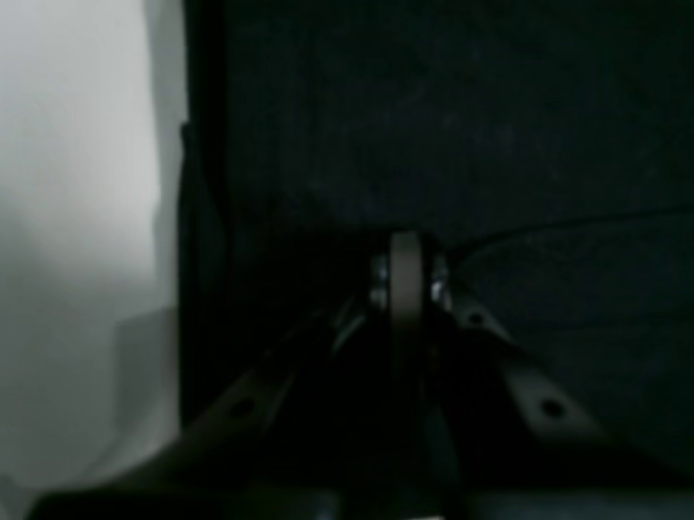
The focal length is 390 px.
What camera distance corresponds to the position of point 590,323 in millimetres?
131

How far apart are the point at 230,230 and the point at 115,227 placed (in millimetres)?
30

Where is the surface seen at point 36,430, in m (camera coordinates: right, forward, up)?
(-0.093, 0.131, -0.052)

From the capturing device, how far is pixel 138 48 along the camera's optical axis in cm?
11.2

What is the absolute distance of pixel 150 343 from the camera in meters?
0.13

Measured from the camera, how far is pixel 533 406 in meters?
0.06

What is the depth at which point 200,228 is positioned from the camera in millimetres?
121

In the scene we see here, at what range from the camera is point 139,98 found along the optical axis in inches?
4.48

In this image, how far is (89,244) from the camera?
0.12 m

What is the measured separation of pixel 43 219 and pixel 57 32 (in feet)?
0.16

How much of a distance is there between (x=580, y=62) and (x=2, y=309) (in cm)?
19.4

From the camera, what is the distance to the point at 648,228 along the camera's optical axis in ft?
0.41

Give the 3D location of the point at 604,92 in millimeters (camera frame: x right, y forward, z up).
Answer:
(87, 123, 57)

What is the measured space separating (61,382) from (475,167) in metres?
0.14

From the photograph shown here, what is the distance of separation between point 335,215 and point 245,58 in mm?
51

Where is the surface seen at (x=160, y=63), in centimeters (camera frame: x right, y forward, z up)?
(-4.9, 11.3, 5.3)

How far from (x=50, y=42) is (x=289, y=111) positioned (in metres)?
0.06

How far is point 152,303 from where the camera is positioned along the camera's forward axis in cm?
12.6
